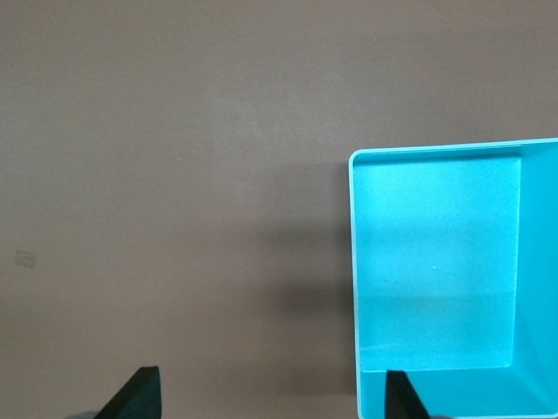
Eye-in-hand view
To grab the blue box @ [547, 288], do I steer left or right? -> Right.
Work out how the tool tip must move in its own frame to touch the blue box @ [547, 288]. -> 310 mm right; 33 mm down; 290 mm forward.
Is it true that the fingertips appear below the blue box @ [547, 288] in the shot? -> Yes.
